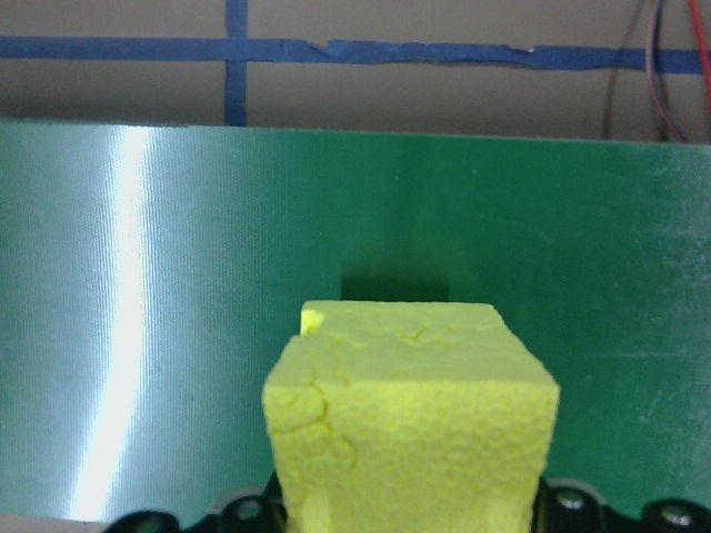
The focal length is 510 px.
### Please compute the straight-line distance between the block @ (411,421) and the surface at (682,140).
It's about 20.2 cm.

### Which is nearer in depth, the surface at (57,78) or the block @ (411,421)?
The block @ (411,421), by the look of it.

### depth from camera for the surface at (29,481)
20.0 cm from the camera.

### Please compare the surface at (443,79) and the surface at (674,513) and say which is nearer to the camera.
Pretty sure it's the surface at (674,513).

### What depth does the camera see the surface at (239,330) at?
About 18.6 cm.

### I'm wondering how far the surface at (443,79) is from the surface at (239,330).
I get 14.2 cm.

